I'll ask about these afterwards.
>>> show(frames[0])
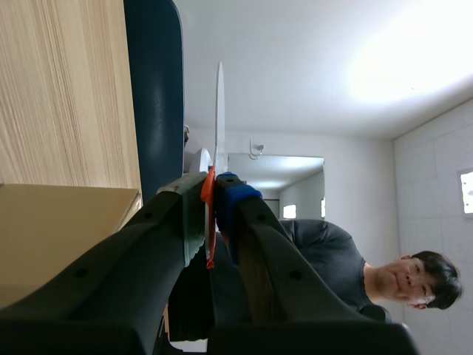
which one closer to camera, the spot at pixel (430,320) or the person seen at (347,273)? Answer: The person seen at (347,273).
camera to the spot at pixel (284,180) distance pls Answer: 3.06 m.
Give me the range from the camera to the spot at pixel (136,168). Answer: 0.54 m.
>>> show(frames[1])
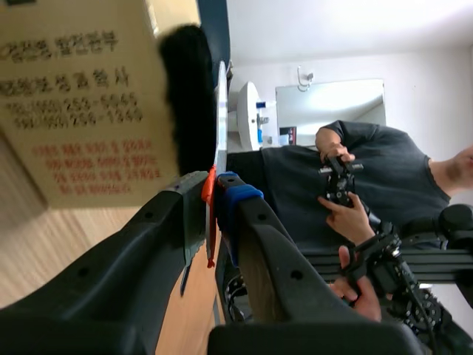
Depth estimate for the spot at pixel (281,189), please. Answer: 0.82 m.
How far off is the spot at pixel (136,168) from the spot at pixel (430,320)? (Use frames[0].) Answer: 2.53 m.
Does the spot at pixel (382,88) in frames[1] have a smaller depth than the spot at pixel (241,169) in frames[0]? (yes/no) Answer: Yes.
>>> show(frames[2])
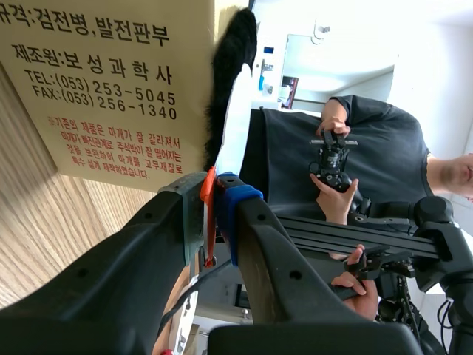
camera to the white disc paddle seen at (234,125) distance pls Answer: 0.14 m.
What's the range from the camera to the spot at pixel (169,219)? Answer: 0.09 m.
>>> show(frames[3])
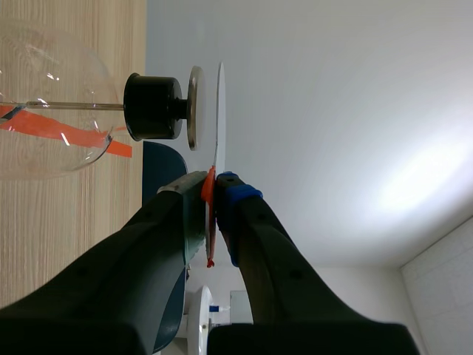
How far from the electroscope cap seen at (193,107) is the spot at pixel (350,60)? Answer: 1.14 m.
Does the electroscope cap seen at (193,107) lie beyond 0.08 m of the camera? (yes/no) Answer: Yes.
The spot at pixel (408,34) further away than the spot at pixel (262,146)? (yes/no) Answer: No.
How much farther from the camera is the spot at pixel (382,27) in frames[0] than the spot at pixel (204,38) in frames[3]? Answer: 0.32 m.
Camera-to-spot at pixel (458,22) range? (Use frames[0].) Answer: 1.32 m.
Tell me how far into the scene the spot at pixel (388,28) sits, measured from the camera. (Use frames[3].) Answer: 1.02 m.
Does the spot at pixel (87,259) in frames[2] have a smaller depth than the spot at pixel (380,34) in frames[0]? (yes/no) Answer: Yes.
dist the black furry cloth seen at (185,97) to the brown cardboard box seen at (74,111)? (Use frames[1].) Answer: 0.06 m.
